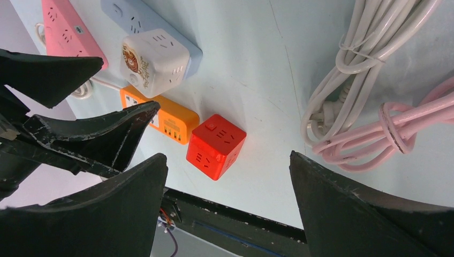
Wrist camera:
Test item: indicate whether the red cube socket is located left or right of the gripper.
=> Left
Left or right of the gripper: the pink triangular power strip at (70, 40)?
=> Left
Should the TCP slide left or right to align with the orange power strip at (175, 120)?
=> Left
